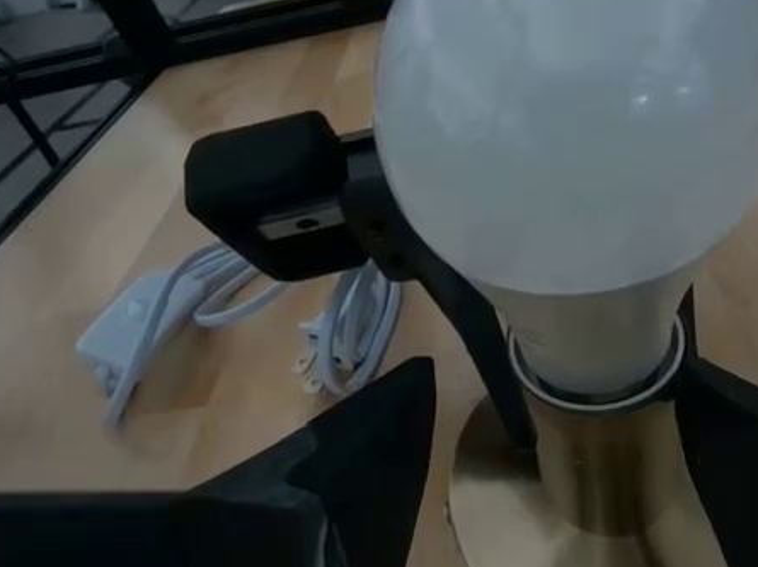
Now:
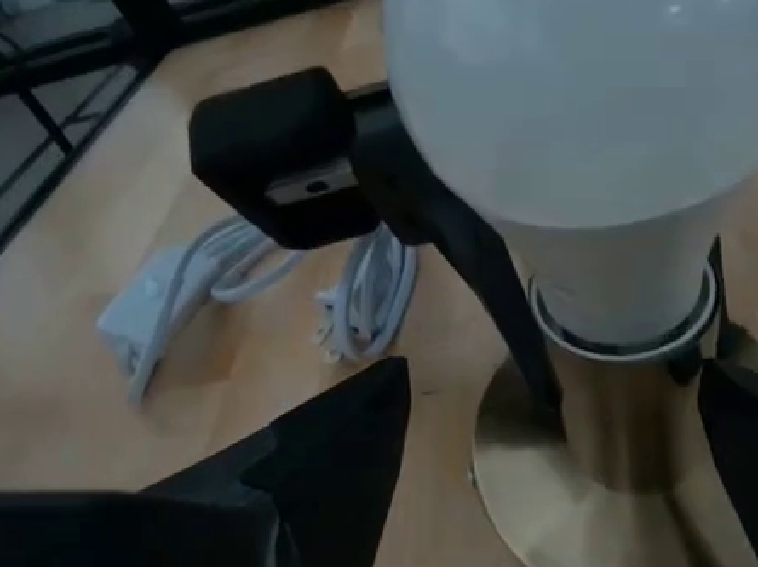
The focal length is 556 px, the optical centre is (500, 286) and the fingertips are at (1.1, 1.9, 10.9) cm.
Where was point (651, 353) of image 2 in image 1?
[621, 403]
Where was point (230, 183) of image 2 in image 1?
[222, 217]
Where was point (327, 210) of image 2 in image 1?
[316, 244]
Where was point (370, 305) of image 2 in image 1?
[353, 337]
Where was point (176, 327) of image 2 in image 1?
[157, 350]
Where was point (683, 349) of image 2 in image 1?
[652, 400]
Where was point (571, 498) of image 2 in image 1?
[543, 536]
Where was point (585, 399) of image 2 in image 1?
[558, 442]
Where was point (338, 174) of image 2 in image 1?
[327, 212]
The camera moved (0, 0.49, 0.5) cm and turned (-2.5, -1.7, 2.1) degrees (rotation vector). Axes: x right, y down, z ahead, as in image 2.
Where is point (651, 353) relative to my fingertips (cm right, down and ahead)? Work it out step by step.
Match in image 1: (621, 403)
Lens distortion: small
Without the rotation = (621, 403) rotated by (2.5, 1.7, -2.1) degrees = (641, 374)
Disparity in y = 374 − 353 = 21 px
Pixels from centre = 374 − 286 = 88 px
Depth = (focal length × move down − pixels from centre × move ahead) ÷ disparity = (556 × 0.49 − 88 × 0.5) ÷ 21 = (272.44 − 44) ÷ 21 = 228.44 ÷ 21 = 10.9 cm
Right of the camera = (x − centre x) × depth ÷ focal length = (651 − 500) × 10.9 ÷ 556 = 3.0 cm
Down from the camera = (y − centre y) × depth ÷ focal length = (353 − 286) × 10.9 ÷ 556 = 1.3 cm
From the fingertips = (right, down, depth) − fingertips = (3.0, 1.3, 10.9) − (1.1, 1.9, 10.9) = (1.9, -0.6, 0.0) cm
Between the fingers? yes
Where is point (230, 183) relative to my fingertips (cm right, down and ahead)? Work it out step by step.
Match in image 1: (222, 217)
Lens distortion: small, but there's too little parallax to triangulate reliably
Estimated depth ≈ 14.4 cm
Right of the camera = (x − centre x) × depth ÷ focal length = (230 − 500) × 14.4 ÷ 556 = -7.0 cm
Down from the camera = (y − centre y) × depth ÷ focal length = (183 − 286) × 14.4 ÷ 556 = -2.7 cm
From the fingertips = (right, down, depth) − fingertips = (-7.0, -2.7, 14.4) − (1.1, 1.9, 10.9) = (-8.1, -4.6, 3.5) cm
Between the fingers? no
